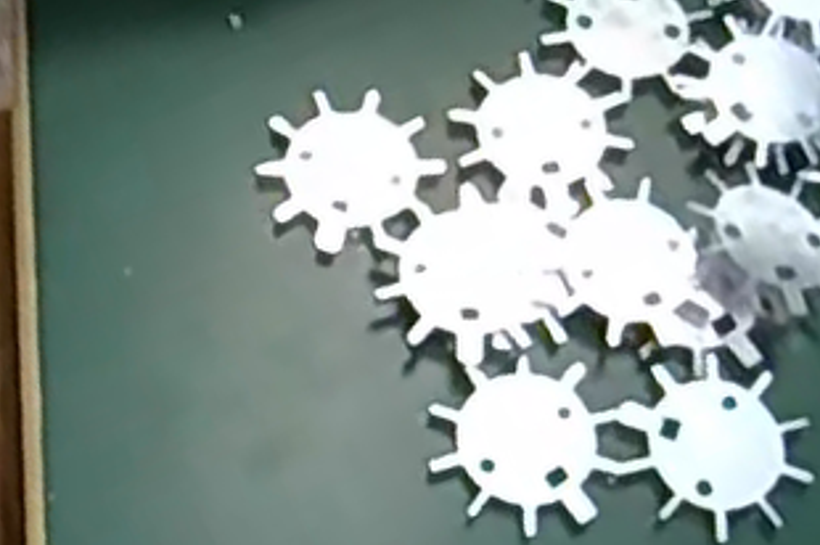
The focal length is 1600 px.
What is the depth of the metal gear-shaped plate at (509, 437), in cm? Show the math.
Edges: (428, 464), (613, 464)
Real size ≈ 4.0 cm
Size in pixels = 613 − 428 = 185 px
Distance = focal length × real size / size in pixels = 1600 × 4.0 / 185 = 34.6 cm
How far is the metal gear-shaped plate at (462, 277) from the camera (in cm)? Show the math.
Edges: (376, 295), (571, 295)
Real size ≈ 4.3 cm
Size in pixels = 571 − 376 = 195 px
Distance = focal length × real size / size in pixels = 1600 × 4.3 / 195 = 35.3 cm
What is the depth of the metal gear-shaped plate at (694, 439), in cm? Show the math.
Edges: (603, 420), (807, 420)
Real size ≈ 4.4 cm
Size in pixels = 807 − 603 = 204 px
Distance = focal length × real size / size in pixels = 1600 × 4.4 / 204 = 34.5 cm
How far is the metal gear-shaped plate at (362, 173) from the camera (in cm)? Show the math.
Edges: (276, 206), (424, 128)
Real size ≈ 3.8 cm
Size in pixels = √((424 − 276)² + (206 − 128)²) = 167 px
Distance = focal length × real size / size in pixels = 1600 × 3.8 / 167 = 36.4 cm
